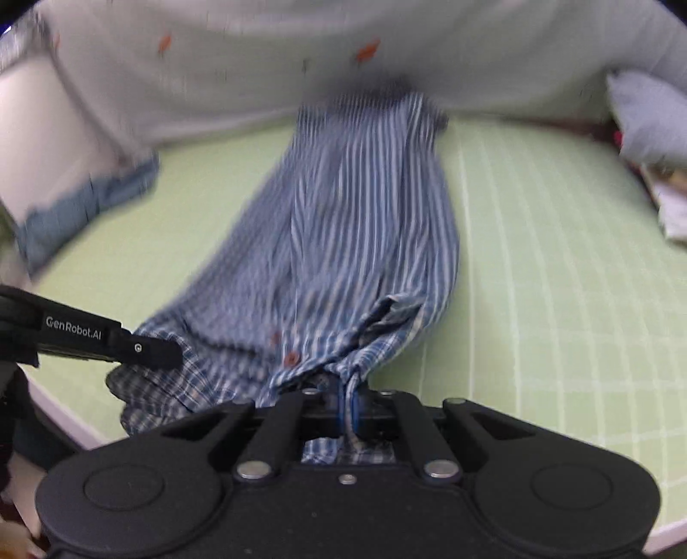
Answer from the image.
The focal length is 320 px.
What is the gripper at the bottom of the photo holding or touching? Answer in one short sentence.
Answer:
It is gripping the near edge of a blue and white patterned garment.
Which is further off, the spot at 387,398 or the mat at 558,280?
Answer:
the mat at 558,280
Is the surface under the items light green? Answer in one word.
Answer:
Yes
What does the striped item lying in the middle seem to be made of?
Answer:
Woven cloth
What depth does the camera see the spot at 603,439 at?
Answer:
~17.4 cm
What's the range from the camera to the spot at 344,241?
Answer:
~31.2 cm
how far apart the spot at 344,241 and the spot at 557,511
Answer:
~29.3 cm
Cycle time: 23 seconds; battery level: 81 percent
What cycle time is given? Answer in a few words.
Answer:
23 seconds
